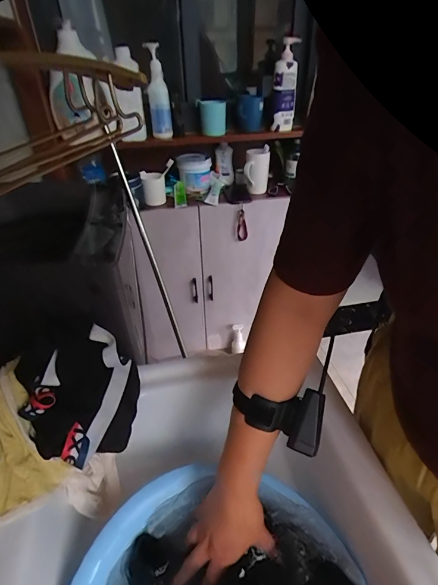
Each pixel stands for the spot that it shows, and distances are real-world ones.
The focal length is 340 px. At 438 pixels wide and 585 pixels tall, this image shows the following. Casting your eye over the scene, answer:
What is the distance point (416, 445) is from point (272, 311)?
7.46 inches

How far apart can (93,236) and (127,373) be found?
14.90 inches

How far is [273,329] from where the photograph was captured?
38.4cm

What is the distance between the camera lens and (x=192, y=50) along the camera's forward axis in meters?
1.06

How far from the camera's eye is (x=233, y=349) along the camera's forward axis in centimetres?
159.0

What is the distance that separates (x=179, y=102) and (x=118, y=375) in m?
0.93

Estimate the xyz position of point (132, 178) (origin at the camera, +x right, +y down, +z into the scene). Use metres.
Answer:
(-0.289, -0.380, 1.146)

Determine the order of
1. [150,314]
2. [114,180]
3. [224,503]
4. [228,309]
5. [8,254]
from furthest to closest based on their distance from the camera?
[228,309] > [150,314] > [114,180] > [8,254] > [224,503]

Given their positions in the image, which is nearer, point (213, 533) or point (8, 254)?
point (213, 533)

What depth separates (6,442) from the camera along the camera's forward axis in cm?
45.0

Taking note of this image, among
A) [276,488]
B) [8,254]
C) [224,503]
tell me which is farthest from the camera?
[8,254]

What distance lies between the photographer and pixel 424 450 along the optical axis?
326 mm

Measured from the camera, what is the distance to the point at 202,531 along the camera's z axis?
0.44 metres

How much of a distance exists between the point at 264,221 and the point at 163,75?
1.921 ft

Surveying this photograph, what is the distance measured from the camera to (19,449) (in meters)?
0.45

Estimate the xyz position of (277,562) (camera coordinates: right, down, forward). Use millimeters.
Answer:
(70, 324, 412)

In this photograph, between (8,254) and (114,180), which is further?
(114,180)

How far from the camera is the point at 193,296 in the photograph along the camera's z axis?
1.39m

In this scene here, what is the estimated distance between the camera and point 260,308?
0.41 metres

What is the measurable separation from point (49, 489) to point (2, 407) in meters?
0.12

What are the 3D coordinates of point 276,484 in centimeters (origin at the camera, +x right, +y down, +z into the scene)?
(8.0, 26.6, 47.8)

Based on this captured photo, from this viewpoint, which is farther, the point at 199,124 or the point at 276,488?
the point at 199,124

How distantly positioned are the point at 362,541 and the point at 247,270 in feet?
3.51
